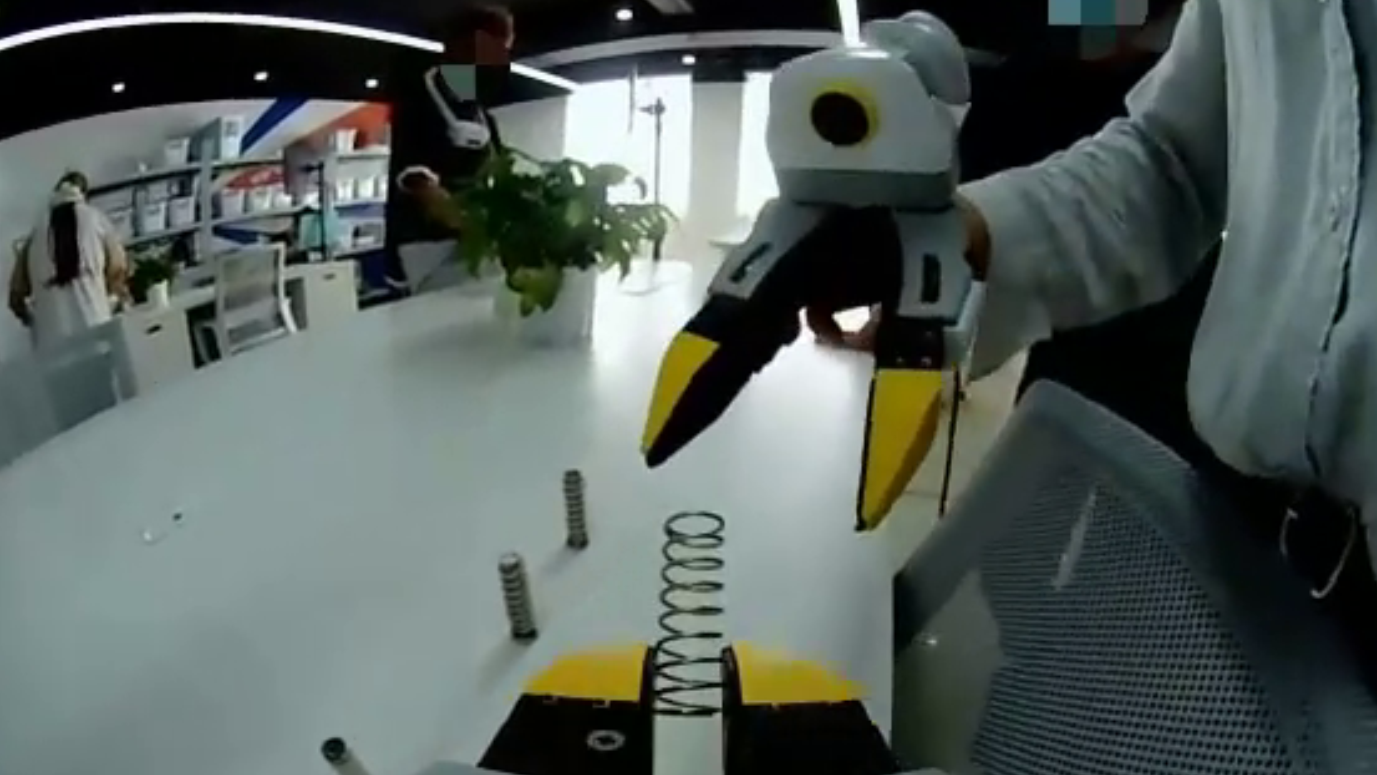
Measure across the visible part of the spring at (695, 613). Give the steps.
Real size ≈ 3.9 cm
Edges: (658, 613), (723, 613)
Size in pixels = 723 - 658 = 65 px
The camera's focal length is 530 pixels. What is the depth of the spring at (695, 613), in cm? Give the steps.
Distance = focal length * real size / size in pixels = 530 * 3.9 / 65 = 31.8 cm
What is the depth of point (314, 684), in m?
0.204
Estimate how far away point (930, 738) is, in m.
0.221
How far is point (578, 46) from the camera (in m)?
4.070
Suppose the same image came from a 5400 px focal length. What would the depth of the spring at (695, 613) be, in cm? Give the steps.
Distance = focal length * real size / size in pixels = 5400 * 3.9 / 65 = 324.0 cm
